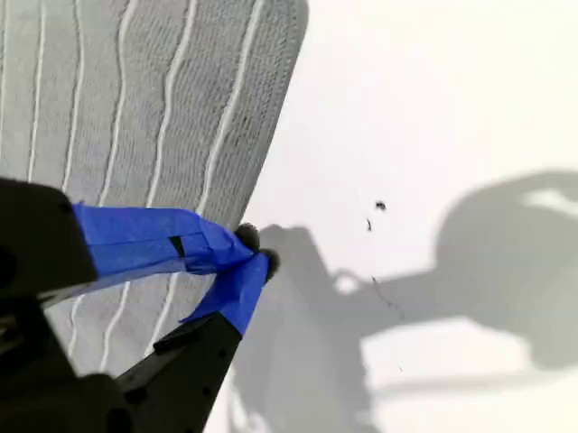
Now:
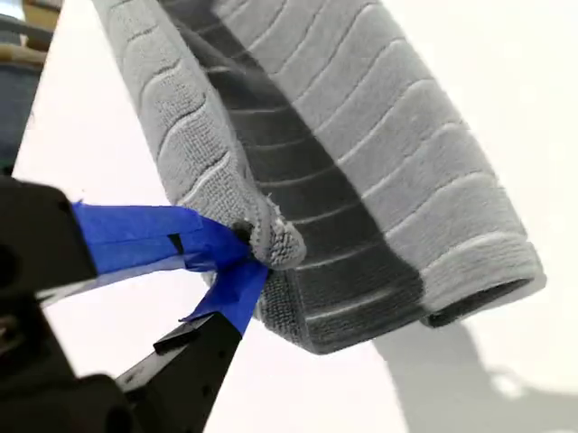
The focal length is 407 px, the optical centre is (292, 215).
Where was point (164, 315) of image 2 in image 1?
out of view
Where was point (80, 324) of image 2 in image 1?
out of view
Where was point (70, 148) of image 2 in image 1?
out of view
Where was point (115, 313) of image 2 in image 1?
out of view
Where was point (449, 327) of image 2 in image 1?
hidden
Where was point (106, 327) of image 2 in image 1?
out of view
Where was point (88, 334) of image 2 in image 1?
out of view
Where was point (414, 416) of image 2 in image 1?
out of view
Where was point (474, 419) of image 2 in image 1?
out of view
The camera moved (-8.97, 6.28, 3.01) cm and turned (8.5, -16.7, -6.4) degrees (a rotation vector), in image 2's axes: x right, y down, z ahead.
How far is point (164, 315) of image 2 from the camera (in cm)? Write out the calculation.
Match in image 1: out of view, so can't triangulate
Depth by eye ≈ 30.3 cm
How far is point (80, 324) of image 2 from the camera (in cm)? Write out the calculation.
Match in image 1: out of view, so can't triangulate
Depth by eye ≈ 37.9 cm
